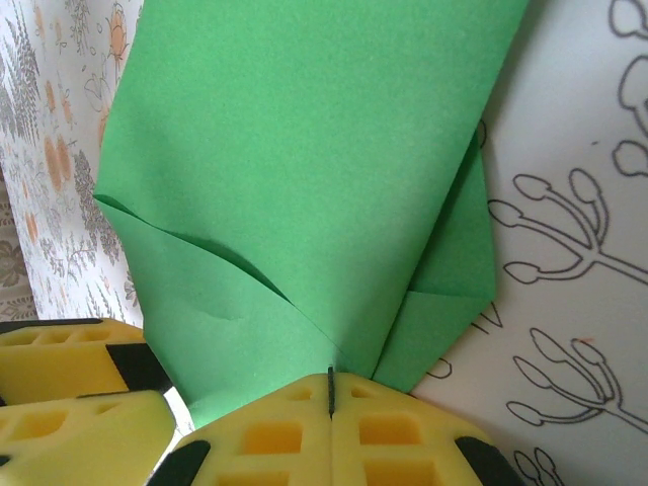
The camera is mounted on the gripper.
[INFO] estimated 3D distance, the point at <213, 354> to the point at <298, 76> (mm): 81
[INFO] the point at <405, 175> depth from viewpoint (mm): 65
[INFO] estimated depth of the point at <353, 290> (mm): 79
